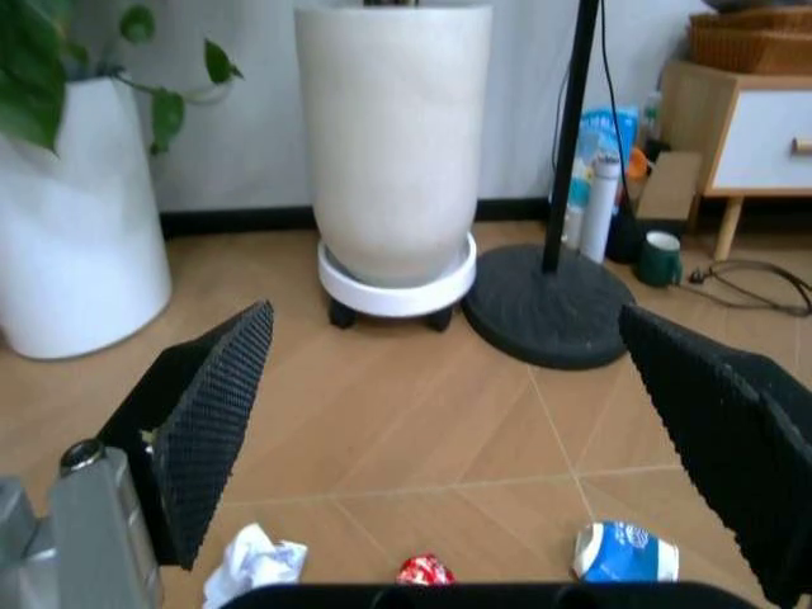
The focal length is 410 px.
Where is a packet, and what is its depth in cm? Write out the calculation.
Pixel: (624, 553)
Endpoints: (574, 551), (678, 551)
Apparent size = 678 - 574 = 104 px
True size ~ 13.4 cm
Distance from the camera = focal length * true size / apparent size = 410 * 13.4 / 104 = 52.8 cm
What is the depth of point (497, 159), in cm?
129.3
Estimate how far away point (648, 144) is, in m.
1.20
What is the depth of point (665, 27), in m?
1.17
